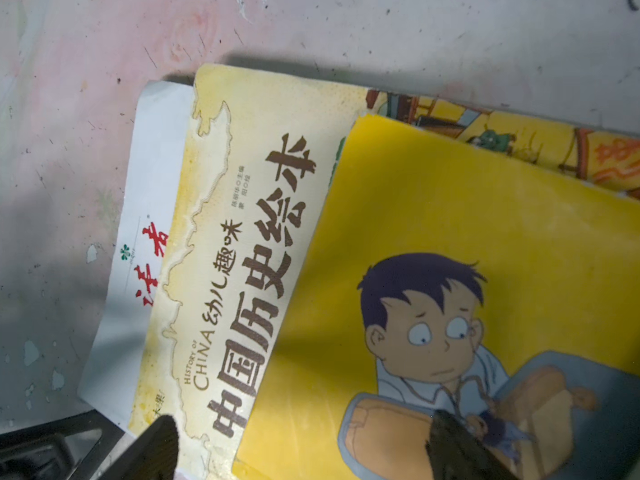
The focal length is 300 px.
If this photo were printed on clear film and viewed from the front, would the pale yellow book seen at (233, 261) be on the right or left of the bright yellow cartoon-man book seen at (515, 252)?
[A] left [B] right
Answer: A
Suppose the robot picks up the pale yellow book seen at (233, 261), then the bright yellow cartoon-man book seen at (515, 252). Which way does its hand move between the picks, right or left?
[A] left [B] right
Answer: B
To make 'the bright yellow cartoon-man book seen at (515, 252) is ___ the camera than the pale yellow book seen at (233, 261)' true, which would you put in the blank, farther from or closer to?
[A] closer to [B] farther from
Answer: A
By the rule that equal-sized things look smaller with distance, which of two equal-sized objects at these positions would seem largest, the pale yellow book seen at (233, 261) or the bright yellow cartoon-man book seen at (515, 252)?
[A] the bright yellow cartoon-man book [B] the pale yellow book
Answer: A
